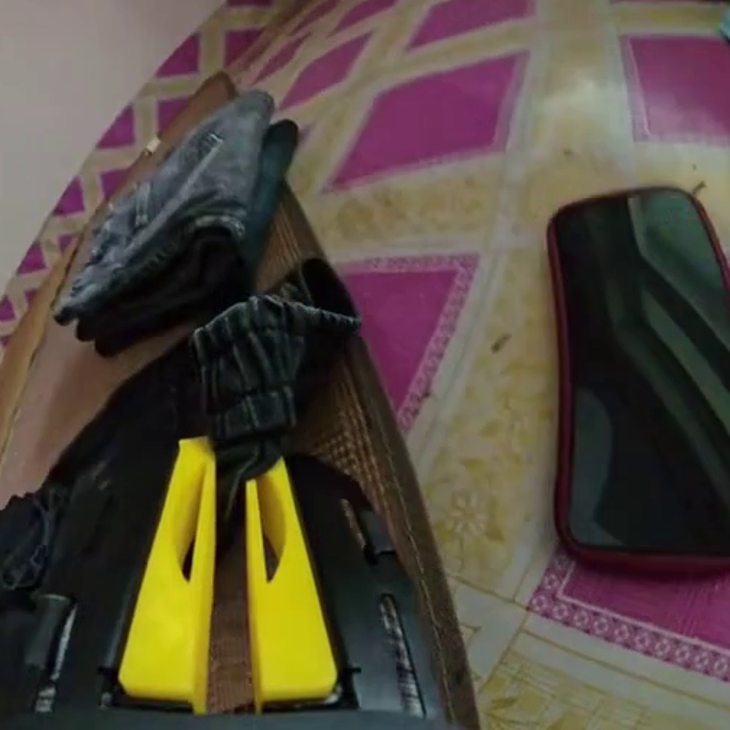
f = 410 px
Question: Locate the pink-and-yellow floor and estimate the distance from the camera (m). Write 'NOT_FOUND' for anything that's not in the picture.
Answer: (437, 112), 0.44 meters

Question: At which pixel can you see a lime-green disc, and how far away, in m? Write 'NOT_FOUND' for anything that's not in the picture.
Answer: NOT_FOUND

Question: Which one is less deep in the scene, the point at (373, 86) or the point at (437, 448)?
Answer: The point at (437, 448).

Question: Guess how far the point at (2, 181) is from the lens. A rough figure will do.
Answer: 1.56 meters.

